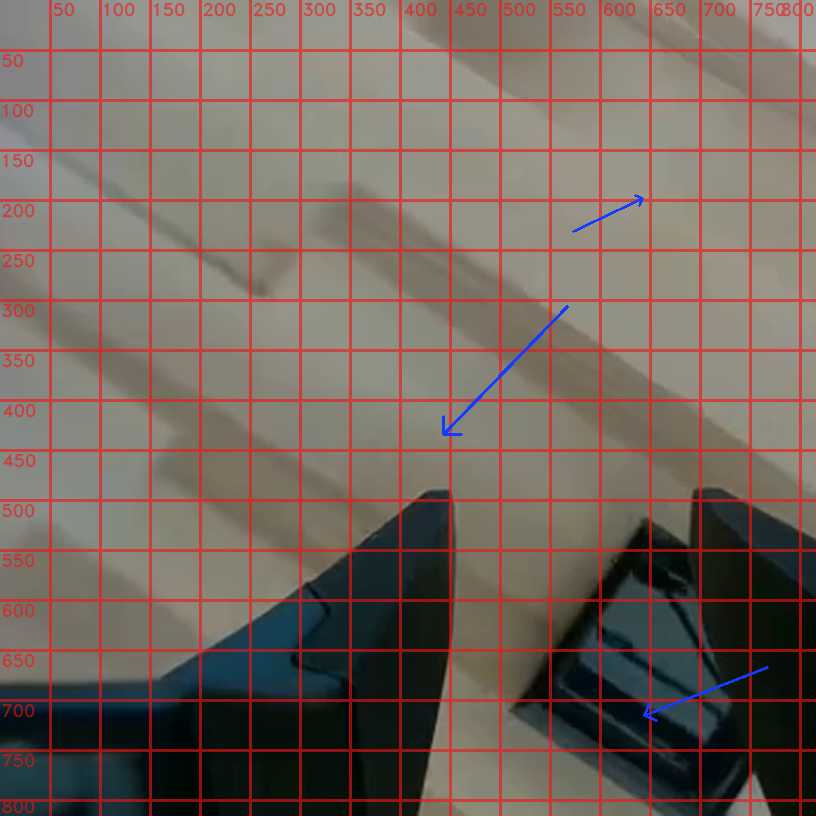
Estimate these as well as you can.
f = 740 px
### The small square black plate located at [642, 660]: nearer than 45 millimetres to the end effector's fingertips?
no

